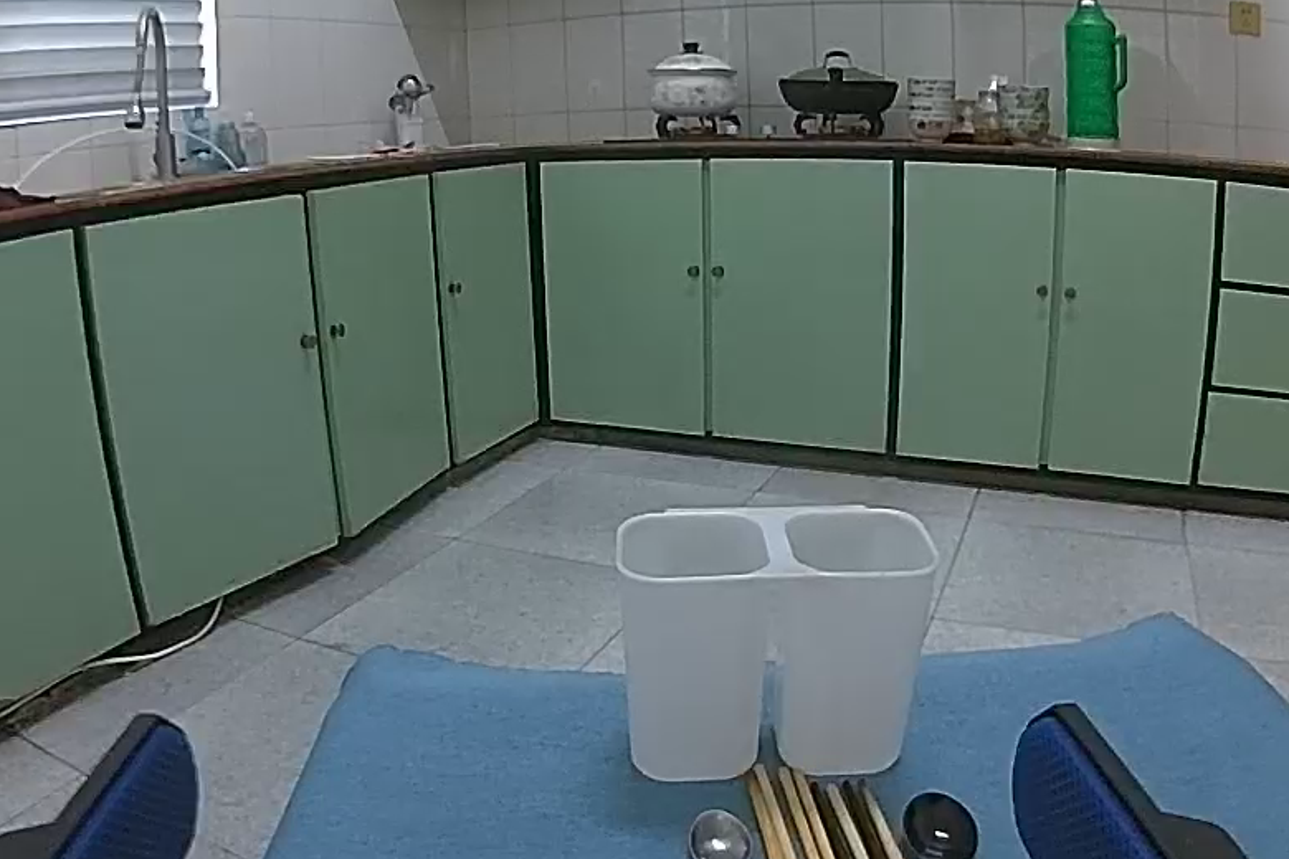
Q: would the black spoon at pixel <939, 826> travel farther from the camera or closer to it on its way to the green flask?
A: farther
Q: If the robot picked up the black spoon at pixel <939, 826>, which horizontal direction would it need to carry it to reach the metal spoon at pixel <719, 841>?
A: left
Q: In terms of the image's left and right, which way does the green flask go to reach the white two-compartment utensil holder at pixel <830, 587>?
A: left
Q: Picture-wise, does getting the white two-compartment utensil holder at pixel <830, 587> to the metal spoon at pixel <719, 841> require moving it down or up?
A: down
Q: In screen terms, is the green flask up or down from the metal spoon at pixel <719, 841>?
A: up
